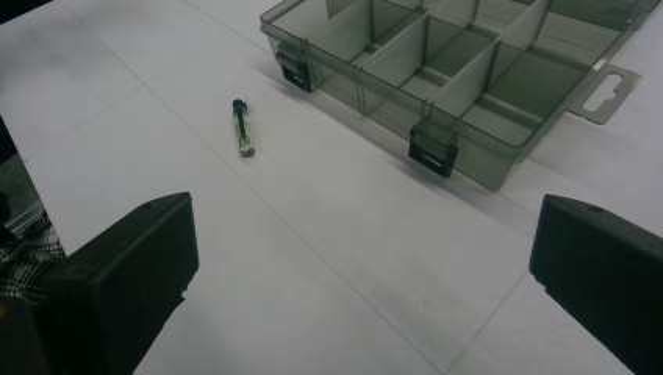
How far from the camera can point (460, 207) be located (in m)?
0.19

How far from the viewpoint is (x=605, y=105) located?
16.4 cm

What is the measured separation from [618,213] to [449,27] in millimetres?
137

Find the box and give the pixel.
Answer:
[460, 71]

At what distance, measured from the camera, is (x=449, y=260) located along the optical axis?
17.1 cm

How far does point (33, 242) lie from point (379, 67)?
350 millimetres

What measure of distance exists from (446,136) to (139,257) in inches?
5.78

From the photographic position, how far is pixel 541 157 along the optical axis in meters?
0.19

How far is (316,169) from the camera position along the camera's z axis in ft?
0.70

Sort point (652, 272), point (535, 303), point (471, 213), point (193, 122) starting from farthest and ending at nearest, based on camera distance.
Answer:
point (193, 122) > point (471, 213) > point (535, 303) > point (652, 272)

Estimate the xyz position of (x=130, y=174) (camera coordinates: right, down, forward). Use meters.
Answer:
(-0.139, -0.009, 0.235)

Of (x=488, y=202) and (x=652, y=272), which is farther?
(x=488, y=202)

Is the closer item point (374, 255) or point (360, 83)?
point (374, 255)

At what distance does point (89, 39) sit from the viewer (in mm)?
342

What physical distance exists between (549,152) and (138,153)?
0.27 meters

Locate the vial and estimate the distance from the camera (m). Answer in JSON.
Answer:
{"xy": [243, 130], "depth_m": 0.232}

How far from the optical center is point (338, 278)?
175 millimetres

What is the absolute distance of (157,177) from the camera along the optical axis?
23.1cm

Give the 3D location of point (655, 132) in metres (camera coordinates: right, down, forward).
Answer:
(0.185, -0.031, 0.193)
